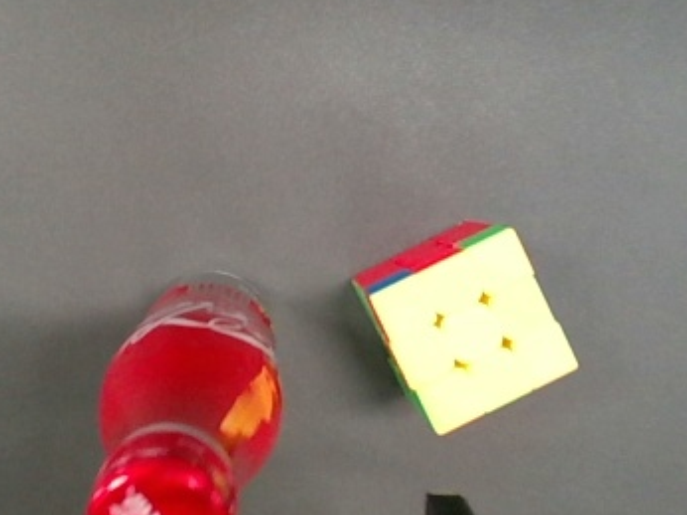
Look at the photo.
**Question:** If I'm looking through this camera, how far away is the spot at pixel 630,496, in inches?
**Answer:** approx. 13.8 inches

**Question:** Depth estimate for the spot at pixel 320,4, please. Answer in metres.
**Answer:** approx. 0.311 metres

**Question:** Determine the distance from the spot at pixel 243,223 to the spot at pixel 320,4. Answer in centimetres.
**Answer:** approx. 9.5 centimetres

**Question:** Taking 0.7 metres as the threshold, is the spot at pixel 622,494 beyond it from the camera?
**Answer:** nope

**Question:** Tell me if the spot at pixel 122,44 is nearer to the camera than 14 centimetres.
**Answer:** nope

